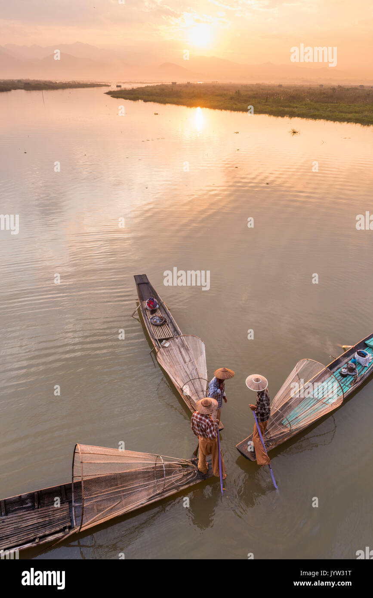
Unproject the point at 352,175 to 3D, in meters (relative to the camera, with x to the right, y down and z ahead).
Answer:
(10.41, -7.71, 20.69)

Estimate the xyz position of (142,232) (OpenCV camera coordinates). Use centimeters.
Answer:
(-197, -295, 1467)

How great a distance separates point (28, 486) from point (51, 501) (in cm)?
93

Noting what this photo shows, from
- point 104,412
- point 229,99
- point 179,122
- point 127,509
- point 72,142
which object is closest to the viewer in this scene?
point 127,509

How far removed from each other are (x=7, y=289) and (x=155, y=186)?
11.4 metres

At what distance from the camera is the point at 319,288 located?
11.1 metres

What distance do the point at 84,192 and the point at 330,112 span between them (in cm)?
3463

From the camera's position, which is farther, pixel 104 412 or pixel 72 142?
pixel 72 142

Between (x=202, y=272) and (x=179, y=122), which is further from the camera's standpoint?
(x=179, y=122)

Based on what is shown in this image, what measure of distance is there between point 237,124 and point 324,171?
19.3 meters

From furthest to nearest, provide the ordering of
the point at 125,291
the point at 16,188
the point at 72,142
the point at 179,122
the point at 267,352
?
the point at 179,122 > the point at 72,142 > the point at 16,188 > the point at 125,291 > the point at 267,352

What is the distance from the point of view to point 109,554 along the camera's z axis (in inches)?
202

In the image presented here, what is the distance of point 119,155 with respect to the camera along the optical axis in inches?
1013

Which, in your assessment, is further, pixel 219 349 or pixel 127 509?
pixel 219 349

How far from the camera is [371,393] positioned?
7.59 metres

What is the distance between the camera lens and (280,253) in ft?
42.8

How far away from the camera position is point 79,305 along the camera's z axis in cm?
1044

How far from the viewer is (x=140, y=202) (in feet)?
57.8

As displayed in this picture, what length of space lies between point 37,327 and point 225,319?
18.0ft

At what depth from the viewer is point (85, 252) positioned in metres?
13.2

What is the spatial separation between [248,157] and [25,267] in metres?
19.1

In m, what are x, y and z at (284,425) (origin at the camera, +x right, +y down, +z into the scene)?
(1.91, 2.47, 6.44)

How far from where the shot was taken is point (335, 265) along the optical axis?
12227mm
